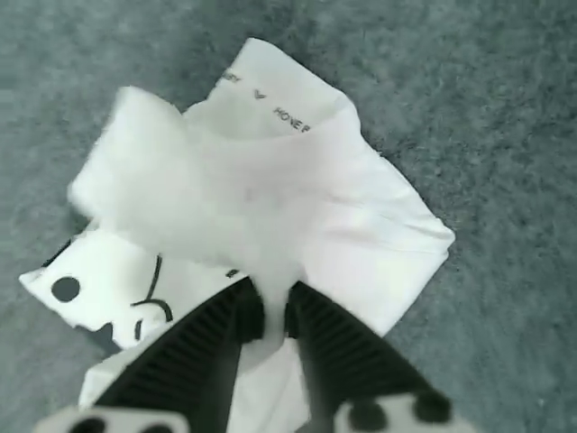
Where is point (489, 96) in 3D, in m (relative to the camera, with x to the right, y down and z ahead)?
(0.100, -0.059, 0.201)

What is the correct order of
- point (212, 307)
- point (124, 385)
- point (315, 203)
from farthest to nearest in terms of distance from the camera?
point (315, 203) → point (212, 307) → point (124, 385)

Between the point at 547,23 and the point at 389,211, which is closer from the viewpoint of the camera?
the point at 389,211

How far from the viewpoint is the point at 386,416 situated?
73 mm

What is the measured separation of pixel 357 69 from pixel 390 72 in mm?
17

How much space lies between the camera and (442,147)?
0.20m

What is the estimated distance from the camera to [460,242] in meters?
0.20

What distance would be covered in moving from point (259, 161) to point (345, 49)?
81 millimetres

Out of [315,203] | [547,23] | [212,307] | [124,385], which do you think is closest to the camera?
[124,385]

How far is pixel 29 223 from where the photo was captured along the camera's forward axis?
21.3 cm

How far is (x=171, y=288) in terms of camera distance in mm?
155

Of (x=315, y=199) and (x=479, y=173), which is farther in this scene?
(x=479, y=173)

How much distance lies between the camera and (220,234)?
151 millimetres

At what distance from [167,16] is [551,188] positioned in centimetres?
21.0

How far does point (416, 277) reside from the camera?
176mm

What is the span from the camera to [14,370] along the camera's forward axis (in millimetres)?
212

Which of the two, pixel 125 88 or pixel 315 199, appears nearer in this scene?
pixel 315 199

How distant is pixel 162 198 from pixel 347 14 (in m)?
0.13

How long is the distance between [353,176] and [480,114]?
3.04 inches

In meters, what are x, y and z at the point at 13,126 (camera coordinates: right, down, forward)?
(-0.143, -0.047, 0.213)

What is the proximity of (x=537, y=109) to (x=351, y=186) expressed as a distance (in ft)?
0.34

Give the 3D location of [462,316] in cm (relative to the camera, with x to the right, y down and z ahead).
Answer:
(8.6, 4.9, 20.1)

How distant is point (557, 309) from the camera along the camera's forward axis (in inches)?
7.84
